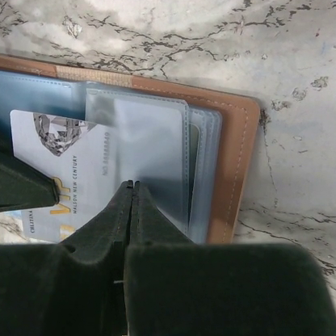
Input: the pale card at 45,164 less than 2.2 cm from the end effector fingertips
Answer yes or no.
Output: no
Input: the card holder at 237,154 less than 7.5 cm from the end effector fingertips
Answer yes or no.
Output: yes
